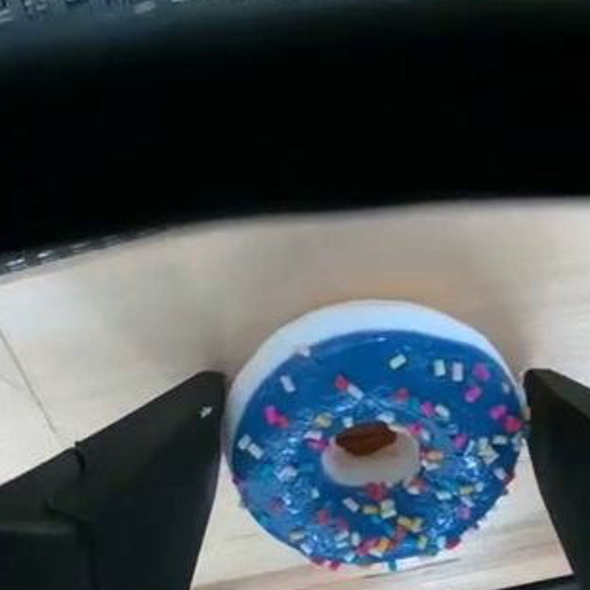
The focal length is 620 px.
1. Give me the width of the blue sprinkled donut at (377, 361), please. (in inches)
1.9 inches.
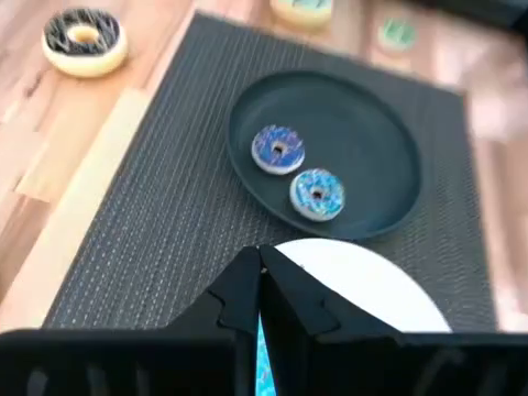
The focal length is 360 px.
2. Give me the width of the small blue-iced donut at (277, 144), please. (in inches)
2.0 inches.
